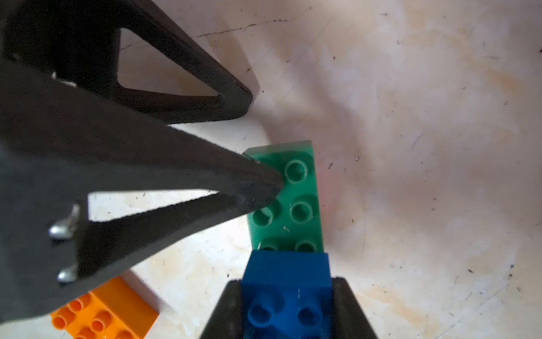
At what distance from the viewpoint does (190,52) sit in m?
0.11

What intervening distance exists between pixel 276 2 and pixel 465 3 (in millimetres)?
94

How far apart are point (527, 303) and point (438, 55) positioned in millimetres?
145

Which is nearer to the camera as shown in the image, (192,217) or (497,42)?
(192,217)

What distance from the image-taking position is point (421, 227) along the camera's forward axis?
0.15 metres

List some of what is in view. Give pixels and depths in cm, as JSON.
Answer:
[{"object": "tabletop", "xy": [432, 88], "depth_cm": 12.9}, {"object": "green block", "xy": [296, 199], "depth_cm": 10.8}]

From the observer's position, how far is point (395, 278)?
154 mm

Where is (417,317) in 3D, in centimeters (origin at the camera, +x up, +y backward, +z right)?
(-8.4, -15.8, 8.9)

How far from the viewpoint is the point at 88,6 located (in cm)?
9.1

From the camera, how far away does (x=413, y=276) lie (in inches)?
6.00

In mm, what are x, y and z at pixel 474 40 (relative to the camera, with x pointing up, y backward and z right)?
(60, -122, 102)

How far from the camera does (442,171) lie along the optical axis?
0.14 meters

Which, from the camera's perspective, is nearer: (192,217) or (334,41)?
(192,217)

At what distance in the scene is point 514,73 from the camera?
0.405 ft

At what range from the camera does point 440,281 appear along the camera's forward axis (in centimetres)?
15.1

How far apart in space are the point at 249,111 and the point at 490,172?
13.5 cm

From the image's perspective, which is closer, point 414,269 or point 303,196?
point 303,196

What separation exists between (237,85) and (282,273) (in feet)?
0.27
